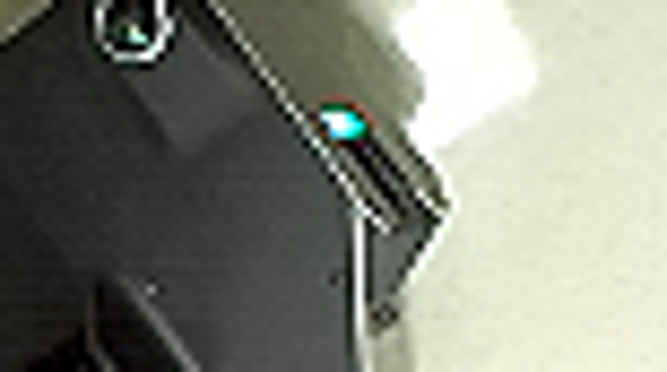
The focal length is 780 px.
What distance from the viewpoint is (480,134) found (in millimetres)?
814

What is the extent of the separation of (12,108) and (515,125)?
0.48 meters

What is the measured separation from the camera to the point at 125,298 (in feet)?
1.94

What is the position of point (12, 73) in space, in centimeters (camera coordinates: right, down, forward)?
(-23.9, -8.6, 55.9)

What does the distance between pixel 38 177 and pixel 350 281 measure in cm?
25.1

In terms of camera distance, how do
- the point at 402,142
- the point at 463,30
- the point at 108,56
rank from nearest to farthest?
the point at 108,56 → the point at 402,142 → the point at 463,30

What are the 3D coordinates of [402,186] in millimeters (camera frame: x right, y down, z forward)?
(49, 0, 603)

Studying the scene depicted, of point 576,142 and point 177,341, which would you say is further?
point 576,142

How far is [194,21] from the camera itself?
0.52m

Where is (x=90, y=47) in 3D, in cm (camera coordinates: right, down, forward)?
(-17.2, -9.9, 53.9)

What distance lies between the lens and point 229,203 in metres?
0.55

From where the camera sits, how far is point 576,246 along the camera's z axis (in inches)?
33.13

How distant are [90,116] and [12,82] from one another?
6.9 centimetres

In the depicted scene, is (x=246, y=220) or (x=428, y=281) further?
(x=428, y=281)

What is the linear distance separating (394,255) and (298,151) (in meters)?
0.10

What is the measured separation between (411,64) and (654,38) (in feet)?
0.69

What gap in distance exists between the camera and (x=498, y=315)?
878 mm

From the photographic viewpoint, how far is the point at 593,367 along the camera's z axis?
0.88 metres

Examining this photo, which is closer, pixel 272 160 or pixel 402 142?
pixel 272 160

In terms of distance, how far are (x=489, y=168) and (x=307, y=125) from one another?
1.115 ft

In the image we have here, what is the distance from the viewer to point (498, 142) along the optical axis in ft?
2.67

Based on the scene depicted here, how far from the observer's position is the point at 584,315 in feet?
2.84

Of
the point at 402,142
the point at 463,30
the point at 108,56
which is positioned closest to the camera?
the point at 108,56
